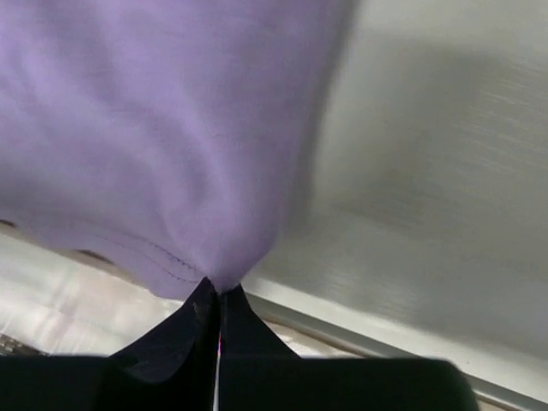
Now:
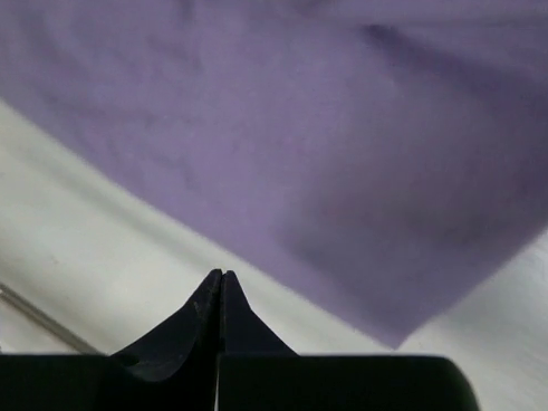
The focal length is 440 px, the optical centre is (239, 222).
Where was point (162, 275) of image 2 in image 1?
out of view
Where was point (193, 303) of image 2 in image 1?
on the gripper
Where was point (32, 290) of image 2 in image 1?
out of view
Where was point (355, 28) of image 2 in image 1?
out of view
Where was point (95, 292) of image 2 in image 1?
out of view
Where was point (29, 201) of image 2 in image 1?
out of view
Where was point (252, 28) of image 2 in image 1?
out of view
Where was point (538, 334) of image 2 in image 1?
out of view
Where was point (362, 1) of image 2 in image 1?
out of view
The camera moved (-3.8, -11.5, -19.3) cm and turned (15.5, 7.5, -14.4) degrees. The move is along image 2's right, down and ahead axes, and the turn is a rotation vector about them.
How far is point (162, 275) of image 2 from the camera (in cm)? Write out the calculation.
Match in image 1: out of view, so can't triangulate
Depth by eye ≈ 26.8 cm
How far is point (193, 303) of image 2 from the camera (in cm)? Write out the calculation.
Match in image 1: it moves with the camera, so can't triangulate
Depth by eye ≈ 11.2 cm
